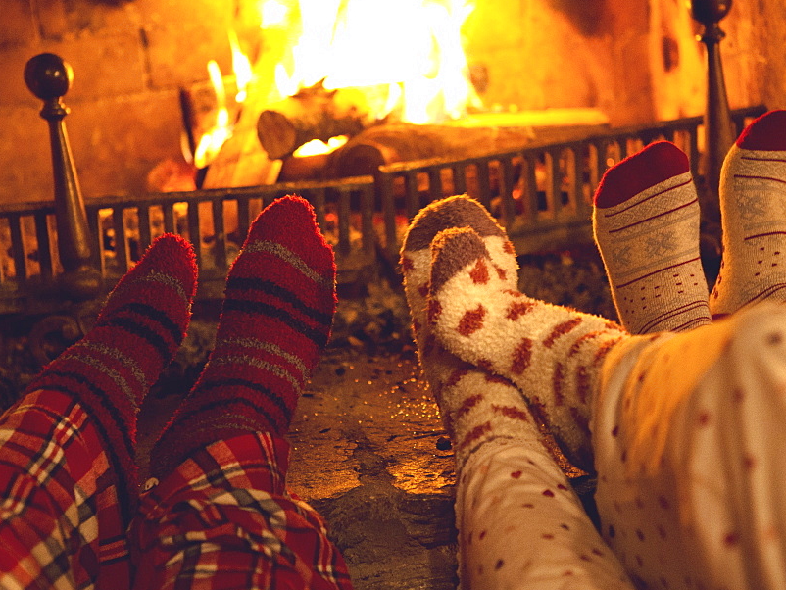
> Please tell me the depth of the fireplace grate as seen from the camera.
Around 135 centimetres.
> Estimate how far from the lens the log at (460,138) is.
Depth: 153 centimetres.
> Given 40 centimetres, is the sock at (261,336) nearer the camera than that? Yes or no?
No.
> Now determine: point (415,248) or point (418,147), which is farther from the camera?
point (418,147)
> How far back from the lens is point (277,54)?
Maybe 170 centimetres.
